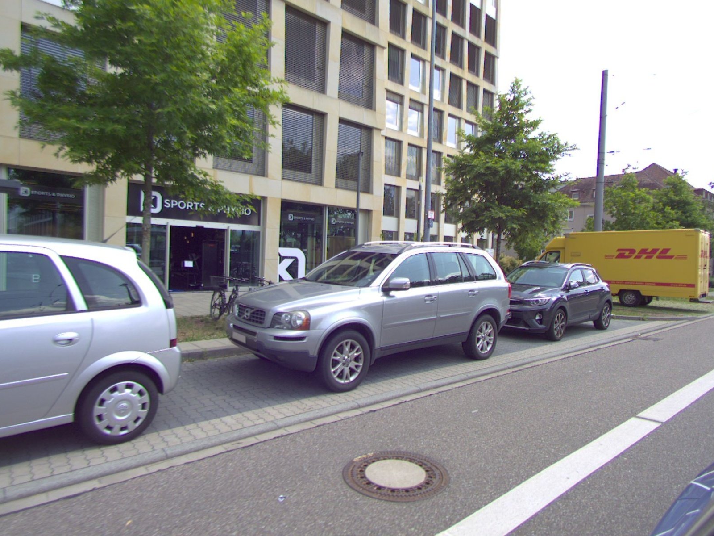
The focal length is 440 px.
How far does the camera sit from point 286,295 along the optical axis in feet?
17.3

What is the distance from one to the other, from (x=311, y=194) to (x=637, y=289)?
12.9 m

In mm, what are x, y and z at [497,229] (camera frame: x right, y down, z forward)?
(4587, -1211, 14496)

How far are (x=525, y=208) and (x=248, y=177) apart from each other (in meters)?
9.65

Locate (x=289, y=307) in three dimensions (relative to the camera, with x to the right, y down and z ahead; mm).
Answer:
(-762, 430, 4999)

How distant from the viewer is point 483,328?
7043 mm

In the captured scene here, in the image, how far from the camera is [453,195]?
17.0 meters

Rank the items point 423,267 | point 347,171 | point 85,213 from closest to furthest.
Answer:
point 423,267 → point 85,213 → point 347,171

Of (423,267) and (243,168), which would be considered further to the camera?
(243,168)

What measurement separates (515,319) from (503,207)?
6.47m

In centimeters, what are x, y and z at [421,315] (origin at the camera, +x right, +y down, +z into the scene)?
(85, 61, 591)

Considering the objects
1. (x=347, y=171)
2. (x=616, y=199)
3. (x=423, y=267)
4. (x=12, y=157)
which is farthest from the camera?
(x=616, y=199)

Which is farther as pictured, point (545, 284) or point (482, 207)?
point (482, 207)

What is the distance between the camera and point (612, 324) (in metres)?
11.3

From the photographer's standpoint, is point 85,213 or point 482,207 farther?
point 482,207

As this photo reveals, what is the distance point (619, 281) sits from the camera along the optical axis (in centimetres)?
1707

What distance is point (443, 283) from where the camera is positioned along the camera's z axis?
641 cm

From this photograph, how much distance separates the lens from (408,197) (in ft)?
127

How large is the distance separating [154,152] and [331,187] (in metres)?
10.9

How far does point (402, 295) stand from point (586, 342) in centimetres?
511

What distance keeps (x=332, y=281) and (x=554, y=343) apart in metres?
5.10

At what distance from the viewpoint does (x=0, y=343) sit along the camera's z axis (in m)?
2.99

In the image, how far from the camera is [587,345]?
8.56 meters
